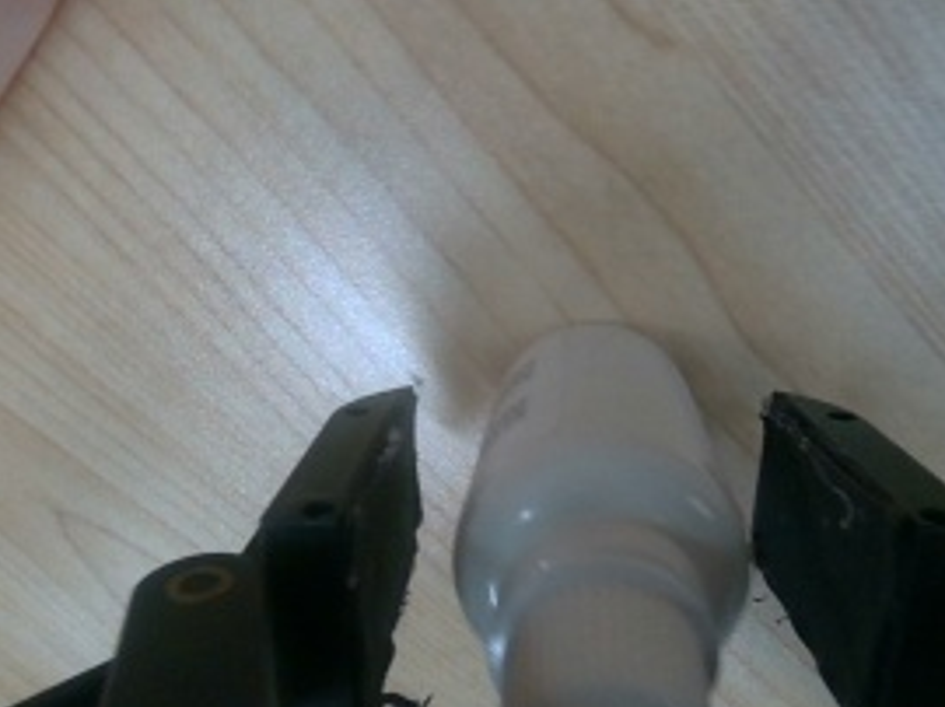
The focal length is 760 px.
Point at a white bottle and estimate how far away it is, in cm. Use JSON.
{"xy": [600, 565], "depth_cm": 6.5}
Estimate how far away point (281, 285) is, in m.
0.12
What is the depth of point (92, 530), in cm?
13.9
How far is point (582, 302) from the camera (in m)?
0.12
